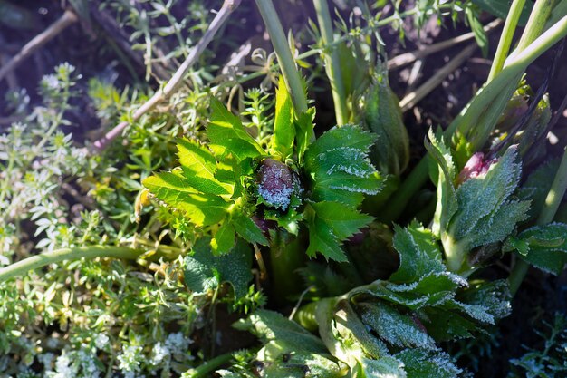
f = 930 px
**Question:** Note to self: check how much farther the dry brown twig near (436, 47) is from the camera than the clump of small leaves near (273, 180).
**Answer:** about 9.9 centimetres

**Question:** Note to self: check how much farther the point at (77, 41) is from the camera than the green stem near (332, 44).
**Answer:** about 9.8 centimetres

**Question:** What distance separates the frost-covered leaf near (443, 183) from the camera?
**Answer:** about 31.9 centimetres

**Question:** What's the spatial distance between the frost-covered leaf near (443, 183) and the green stem near (332, 44)?
**Answer:** about 6.6 centimetres

